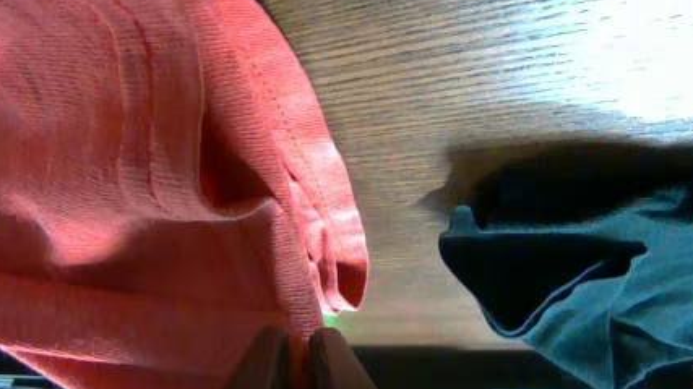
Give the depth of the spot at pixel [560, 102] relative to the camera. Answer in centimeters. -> 11.7
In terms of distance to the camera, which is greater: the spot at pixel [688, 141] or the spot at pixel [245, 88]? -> spot at pixel [688, 141]
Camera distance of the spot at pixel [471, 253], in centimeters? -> 16.0
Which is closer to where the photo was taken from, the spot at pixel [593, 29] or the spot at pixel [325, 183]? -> spot at pixel [593, 29]
